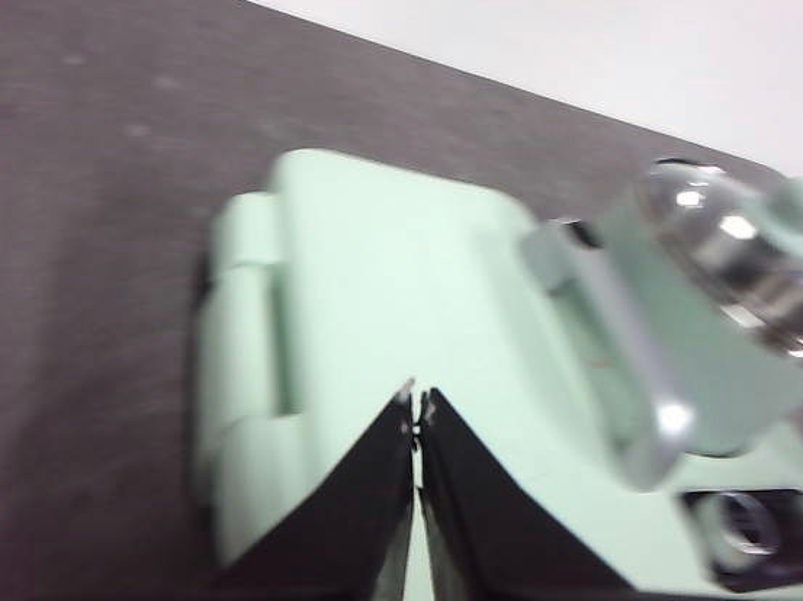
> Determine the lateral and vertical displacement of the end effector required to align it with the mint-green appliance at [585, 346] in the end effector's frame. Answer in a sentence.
Move 80 mm to the right and 83 mm down.
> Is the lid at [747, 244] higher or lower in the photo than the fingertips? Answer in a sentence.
In the photo, the lid at [747, 244] appears higher than the fingertips.
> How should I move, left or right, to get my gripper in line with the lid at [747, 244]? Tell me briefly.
right
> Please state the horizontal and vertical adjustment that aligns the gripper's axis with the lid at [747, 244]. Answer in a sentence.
To line the gripper up with the lid at [747, 244] in its own frame, it should move 175 mm to the right and 48 mm down.
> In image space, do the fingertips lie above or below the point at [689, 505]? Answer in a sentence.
In the image, the fingertips are above the point at [689, 505].
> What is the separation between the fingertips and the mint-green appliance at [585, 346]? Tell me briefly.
About 212 mm straight-line.
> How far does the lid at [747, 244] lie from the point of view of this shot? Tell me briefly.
Looks like 353 mm.
